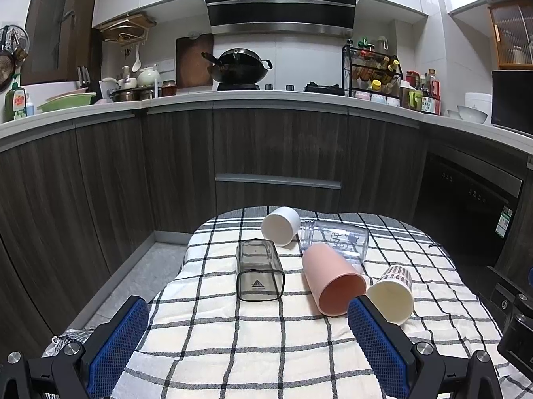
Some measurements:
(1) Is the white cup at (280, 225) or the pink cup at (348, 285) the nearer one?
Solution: pink cup
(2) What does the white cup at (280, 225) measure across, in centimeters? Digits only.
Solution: 6.5
